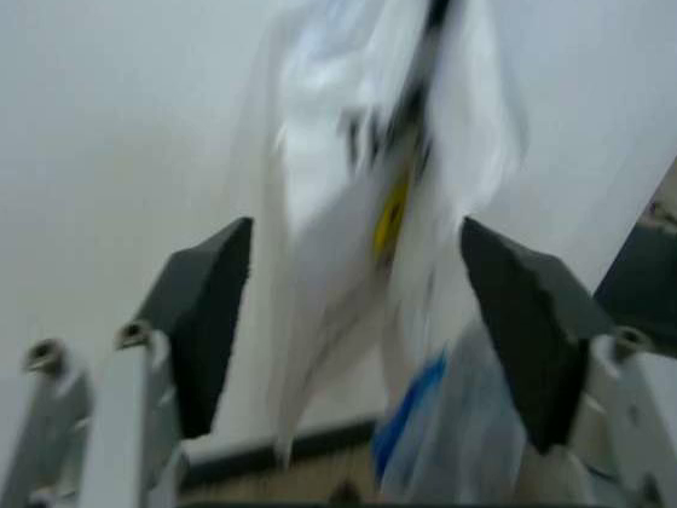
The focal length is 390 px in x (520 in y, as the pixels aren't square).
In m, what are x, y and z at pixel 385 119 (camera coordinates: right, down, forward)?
(0.035, -0.076, 0.295)

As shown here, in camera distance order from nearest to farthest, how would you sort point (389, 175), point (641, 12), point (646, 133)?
point (389, 175), point (641, 12), point (646, 133)

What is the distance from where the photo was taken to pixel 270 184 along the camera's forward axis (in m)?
0.358

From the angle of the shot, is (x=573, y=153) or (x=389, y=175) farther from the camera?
(x=573, y=153)

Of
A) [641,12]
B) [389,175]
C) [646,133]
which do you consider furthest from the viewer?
[646,133]

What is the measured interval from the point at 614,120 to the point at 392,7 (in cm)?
37.2

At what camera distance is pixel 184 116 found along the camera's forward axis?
307mm

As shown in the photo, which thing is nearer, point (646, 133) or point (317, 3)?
point (317, 3)

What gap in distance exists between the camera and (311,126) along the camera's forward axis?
0.281 meters

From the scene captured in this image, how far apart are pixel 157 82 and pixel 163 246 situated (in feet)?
0.378

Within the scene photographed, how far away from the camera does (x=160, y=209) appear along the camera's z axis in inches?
13.26

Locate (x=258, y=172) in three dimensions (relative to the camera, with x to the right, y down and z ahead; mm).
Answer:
(-73, -56, 355)

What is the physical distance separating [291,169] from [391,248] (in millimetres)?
154

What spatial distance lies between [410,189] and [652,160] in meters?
0.447

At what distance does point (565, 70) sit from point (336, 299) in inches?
12.38

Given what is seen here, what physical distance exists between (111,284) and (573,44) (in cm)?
49.9

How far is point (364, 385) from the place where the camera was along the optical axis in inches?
22.90

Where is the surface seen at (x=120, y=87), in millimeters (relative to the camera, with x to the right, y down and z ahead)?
(-161, -92, 280)

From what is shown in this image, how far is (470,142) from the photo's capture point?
305 mm

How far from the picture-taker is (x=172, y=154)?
1.043 ft

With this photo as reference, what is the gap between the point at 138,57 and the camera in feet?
0.905

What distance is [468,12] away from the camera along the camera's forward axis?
1.013 ft

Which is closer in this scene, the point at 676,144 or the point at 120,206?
the point at 120,206
